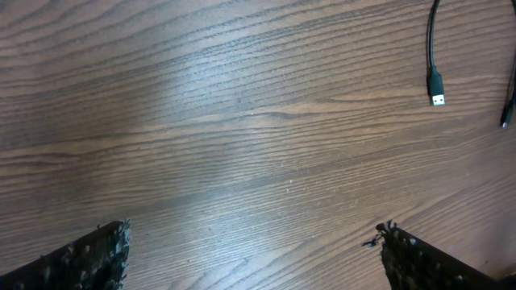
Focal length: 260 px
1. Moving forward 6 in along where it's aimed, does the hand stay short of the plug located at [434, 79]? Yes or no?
yes
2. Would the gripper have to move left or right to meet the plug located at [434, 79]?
right
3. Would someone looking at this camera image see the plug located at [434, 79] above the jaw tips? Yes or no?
yes
